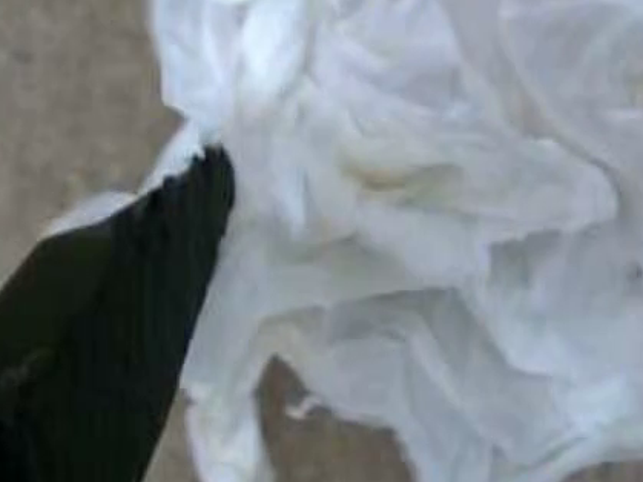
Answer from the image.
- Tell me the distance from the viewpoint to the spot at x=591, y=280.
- It's 10.5 cm away.
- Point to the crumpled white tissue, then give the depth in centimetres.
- x=448, y=195, 10.9 cm
